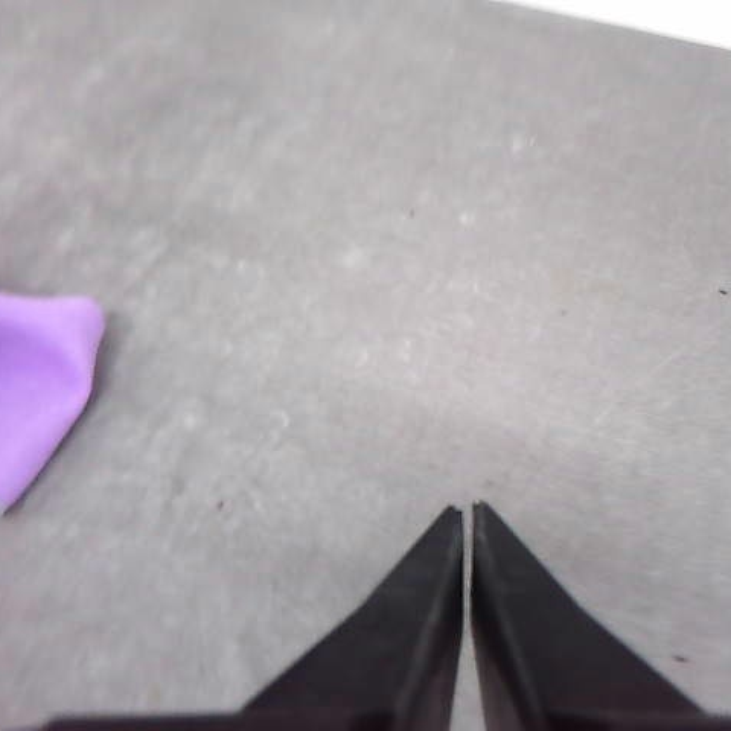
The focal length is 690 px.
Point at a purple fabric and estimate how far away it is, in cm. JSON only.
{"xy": [31, 354], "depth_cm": 37.8}
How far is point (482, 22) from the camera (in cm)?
63.1
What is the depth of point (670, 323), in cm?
45.7
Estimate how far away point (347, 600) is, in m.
0.35
